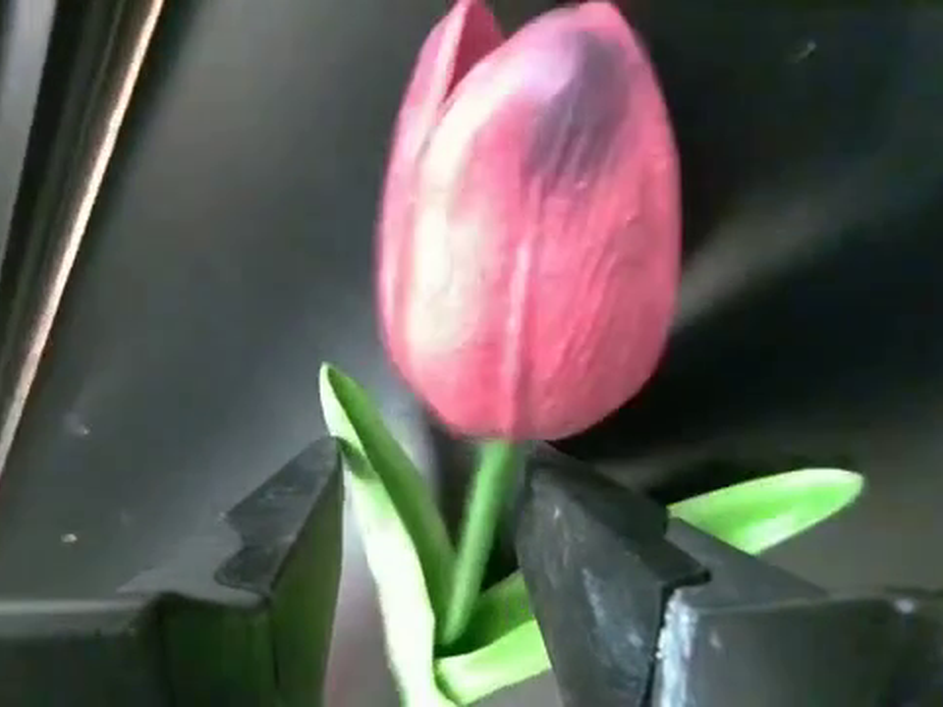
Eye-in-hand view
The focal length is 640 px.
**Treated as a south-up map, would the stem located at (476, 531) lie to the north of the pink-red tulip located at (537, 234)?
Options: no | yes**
yes

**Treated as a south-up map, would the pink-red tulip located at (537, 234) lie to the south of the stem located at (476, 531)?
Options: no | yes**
yes

